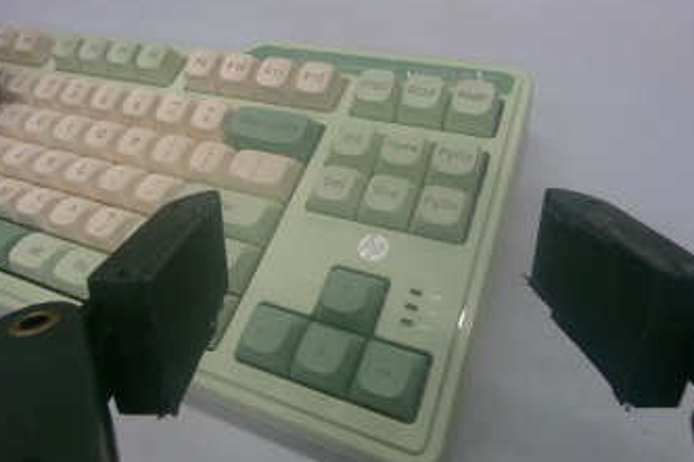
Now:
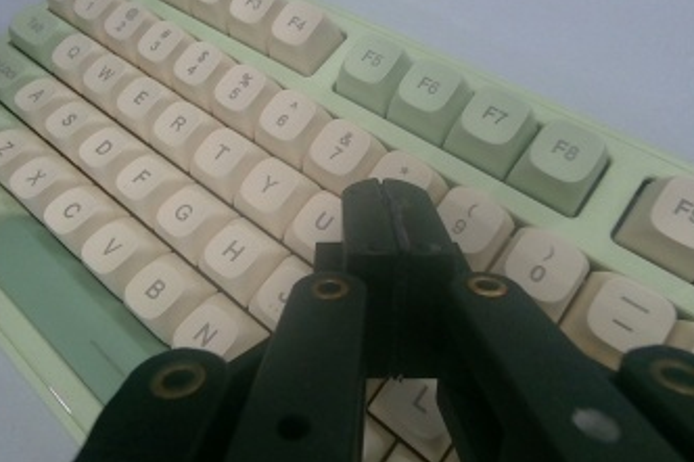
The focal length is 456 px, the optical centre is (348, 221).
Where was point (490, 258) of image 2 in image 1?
[118, 108]
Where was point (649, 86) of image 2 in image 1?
[261, 39]
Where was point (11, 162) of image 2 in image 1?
out of view
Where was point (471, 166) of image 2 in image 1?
[122, 80]
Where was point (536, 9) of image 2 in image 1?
[205, 17]
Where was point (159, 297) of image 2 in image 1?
out of view
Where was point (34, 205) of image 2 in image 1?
out of view
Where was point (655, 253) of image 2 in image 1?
[196, 86]
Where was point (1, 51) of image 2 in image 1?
out of view
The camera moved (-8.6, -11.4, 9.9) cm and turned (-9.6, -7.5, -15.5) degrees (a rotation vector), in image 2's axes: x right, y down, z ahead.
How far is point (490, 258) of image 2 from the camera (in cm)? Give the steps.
Same point in image 1: (118, 108)
Lens distortion: small
Corrected for the turn = (118, 108) rotated by (9.6, 7.5, 15.5) degrees = (224, -20)
Shift in y = -20 - 258 = -278 px
Pixels from centre = -20 - 221 = -241 px
Depth = (focal length * move down - pixels from centre * move ahead) / shift = (456 * (-11.4) - (-241) * 9.9) / (-278) = (-5198.4 - (-2385.9)) / (-278) = -2812.5 / (-278) = 10.1 cm
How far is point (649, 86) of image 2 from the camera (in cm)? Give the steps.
Same point in image 1: (261, 39)
Lens distortion: small
Corrected for the turn = (261, 39) rotated by (9.6, 7.5, 15.5) degrees = (383, -64)
Shift in x = 383 - 649 = -266 px
Pixels from centre = 383 - 348 = 35 px
Depth = (focal length * move right - pixels from centre * move ahead) / shift = (456 * (-8.6) - 35 * 9.9) / (-266) = (-3921.6 - 346.5) / (-266) = -4268.1 / (-266) = 16.0 cm
